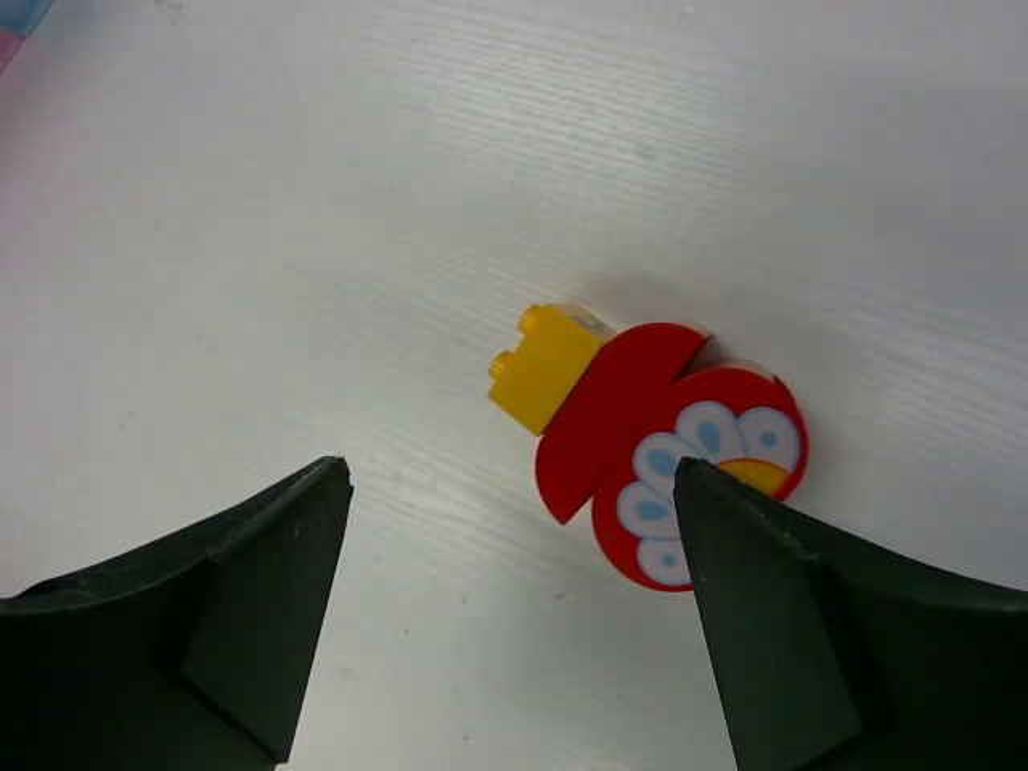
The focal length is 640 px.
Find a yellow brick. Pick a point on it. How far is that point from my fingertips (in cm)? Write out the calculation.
Where the fingertips would meet: at (508, 471), depth ≈ 14.9 cm
Yellow brick: at (537, 373), depth ≈ 17.0 cm
Forward = object depth − fingertip depth = 17.0 − 14.9 = 2.1 cm
Right of the fingertips ≈ 0.8 cm
Down from the fingertips ≈ -2.3 cm
Distance = √(forward² + right² + down²) = √(2.1² + 0.8² + (-2.3)²) = 3.2 cm
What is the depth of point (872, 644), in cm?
6.6
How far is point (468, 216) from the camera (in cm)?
20.7
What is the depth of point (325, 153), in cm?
22.4
